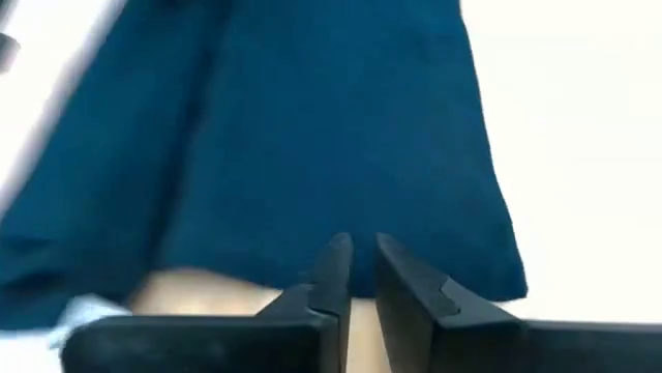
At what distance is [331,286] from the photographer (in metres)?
0.069

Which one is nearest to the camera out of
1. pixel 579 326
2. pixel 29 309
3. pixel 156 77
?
pixel 579 326

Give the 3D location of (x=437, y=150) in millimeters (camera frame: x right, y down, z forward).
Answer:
(46, -16, 146)

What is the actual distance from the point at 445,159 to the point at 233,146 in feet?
0.318

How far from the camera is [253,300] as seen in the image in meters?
0.131

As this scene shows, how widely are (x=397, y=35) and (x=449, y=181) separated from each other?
0.277 feet

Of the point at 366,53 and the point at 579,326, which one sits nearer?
the point at 579,326

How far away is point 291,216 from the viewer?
144mm

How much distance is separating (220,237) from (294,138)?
5.6 cm

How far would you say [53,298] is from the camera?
130 millimetres

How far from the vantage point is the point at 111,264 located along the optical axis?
13.7cm

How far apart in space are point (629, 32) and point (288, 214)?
172 millimetres

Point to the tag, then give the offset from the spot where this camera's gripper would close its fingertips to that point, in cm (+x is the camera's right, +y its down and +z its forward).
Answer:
[88,310], offset (-10.5, 2.9, 1.9)

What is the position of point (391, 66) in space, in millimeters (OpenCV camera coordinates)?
(29, -60, 167)

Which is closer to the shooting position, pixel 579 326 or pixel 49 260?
pixel 579 326

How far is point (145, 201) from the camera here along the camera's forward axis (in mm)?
148

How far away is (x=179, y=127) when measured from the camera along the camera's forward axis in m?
0.164

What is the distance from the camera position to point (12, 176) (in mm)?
162
